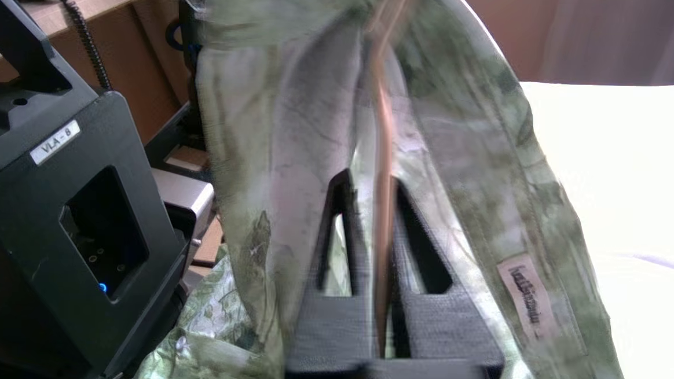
Pixel 183,165 is at a depth of 59 cm.
Measured from the camera, pixel 135,32 is 164 cm away.
The range from the camera to pixel 597,165 is 49 cm.
Measured from the camera, pixel 46,89 is 26 cm away.
